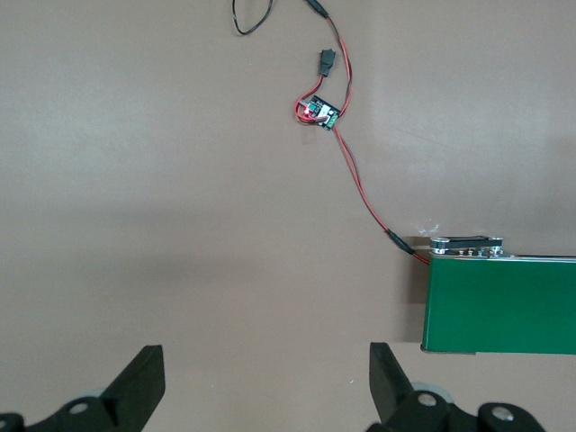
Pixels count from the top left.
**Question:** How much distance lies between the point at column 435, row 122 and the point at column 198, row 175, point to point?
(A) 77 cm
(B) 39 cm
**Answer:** B

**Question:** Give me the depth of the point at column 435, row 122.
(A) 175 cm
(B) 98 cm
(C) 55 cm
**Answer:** C

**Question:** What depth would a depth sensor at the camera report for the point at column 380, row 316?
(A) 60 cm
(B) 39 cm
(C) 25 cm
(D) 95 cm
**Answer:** A

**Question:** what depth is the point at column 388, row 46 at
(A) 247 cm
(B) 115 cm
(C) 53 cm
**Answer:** C

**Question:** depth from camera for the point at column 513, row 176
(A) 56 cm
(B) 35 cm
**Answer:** A

